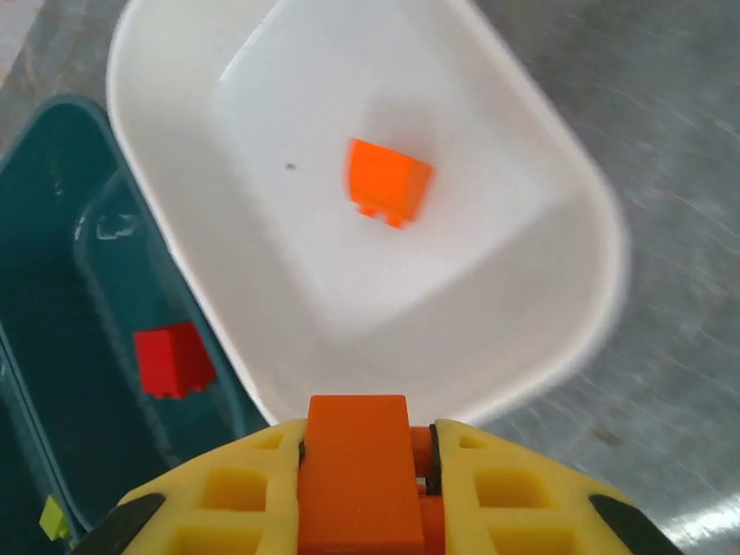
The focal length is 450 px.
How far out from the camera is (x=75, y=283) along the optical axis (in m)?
0.34

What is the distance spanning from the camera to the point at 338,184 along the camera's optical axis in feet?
0.80

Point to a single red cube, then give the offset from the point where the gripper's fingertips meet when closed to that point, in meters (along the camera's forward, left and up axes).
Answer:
(171, 360), offset (0.173, 0.121, -0.016)

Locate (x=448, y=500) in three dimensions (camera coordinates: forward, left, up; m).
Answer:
(0.061, -0.010, -0.031)

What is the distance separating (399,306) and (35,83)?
0.36 meters

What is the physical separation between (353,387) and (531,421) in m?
0.09

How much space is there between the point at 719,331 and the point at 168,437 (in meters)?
0.33

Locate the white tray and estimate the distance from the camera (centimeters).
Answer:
(497, 301), 21.1 centimeters

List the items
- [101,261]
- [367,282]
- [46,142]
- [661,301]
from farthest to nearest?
[101,261], [46,142], [367,282], [661,301]

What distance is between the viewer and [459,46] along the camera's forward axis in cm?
21.0

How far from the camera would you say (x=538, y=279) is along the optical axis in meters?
0.20

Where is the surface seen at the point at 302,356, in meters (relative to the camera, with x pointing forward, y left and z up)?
(0.223, 0.036, -0.041)

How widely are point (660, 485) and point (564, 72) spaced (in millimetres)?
181

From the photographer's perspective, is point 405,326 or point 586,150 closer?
point 586,150

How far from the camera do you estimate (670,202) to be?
18.2 cm

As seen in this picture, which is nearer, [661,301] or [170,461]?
[661,301]

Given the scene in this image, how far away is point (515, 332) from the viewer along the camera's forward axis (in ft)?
0.67

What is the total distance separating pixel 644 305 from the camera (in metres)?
0.19

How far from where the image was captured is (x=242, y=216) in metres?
0.25
